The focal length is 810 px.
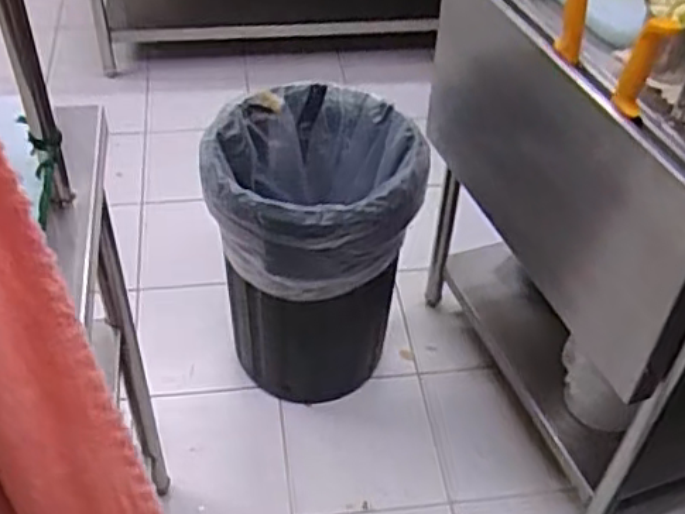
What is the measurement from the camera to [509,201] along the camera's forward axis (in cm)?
154.3

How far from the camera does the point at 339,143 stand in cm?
156.1

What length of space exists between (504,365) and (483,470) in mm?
213

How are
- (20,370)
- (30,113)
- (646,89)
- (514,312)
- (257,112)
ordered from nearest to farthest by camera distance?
(20,370) < (30,113) < (646,89) < (257,112) < (514,312)

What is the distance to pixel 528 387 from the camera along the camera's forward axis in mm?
1581

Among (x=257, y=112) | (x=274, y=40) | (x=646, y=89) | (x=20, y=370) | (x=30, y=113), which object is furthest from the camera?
(x=274, y=40)

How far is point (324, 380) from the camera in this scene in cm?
162.2

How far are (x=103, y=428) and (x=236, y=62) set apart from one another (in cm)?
231.9

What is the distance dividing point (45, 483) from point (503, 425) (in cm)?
135.4

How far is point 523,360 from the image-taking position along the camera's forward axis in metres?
1.595

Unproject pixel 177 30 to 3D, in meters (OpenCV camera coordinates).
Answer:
(-0.465, -0.638, 2.277)

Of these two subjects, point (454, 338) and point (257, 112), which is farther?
point (454, 338)

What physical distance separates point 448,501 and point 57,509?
1212 mm

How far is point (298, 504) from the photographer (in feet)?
5.025

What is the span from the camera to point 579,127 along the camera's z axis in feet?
4.143

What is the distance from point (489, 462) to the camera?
163.2 centimetres

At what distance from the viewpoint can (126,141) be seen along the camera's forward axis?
218.0 cm

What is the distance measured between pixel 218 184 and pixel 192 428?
53.1 centimetres

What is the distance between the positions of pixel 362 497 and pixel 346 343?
298mm

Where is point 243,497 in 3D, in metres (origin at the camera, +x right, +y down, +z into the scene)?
(-0.185, 0.451, 1.528)

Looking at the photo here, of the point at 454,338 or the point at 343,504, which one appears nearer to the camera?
the point at 343,504

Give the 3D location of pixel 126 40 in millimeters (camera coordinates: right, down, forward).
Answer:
(-602, -604, 2254)

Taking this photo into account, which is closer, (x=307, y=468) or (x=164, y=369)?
(x=307, y=468)
